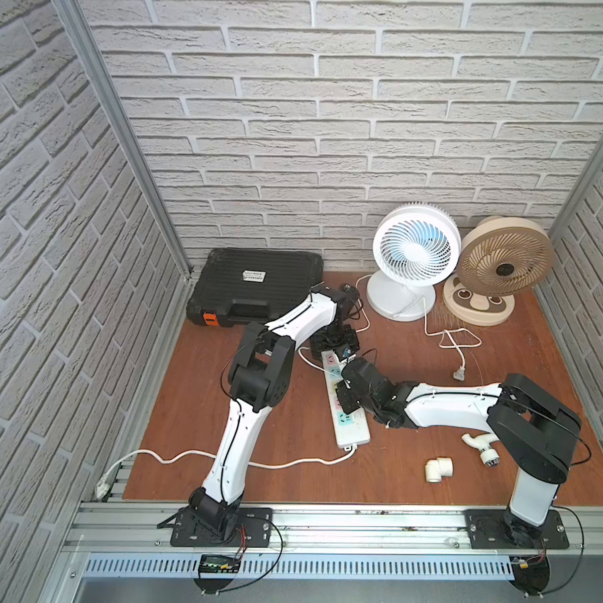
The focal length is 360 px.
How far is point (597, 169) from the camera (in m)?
0.944
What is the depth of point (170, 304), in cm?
118.0
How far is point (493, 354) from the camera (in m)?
1.031
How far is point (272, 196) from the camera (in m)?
1.052
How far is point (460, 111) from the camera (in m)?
0.871
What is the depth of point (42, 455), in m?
0.674
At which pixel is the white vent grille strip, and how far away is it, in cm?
(254, 567), 71.8 cm
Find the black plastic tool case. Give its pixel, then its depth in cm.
(234, 287), 109.9 cm
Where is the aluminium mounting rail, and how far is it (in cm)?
(305, 530), 77.2 cm
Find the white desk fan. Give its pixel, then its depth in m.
(417, 245), 0.904 m
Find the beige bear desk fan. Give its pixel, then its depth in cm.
(502, 258), 91.8 cm
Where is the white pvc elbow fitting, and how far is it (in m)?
(436, 469), 0.809 m
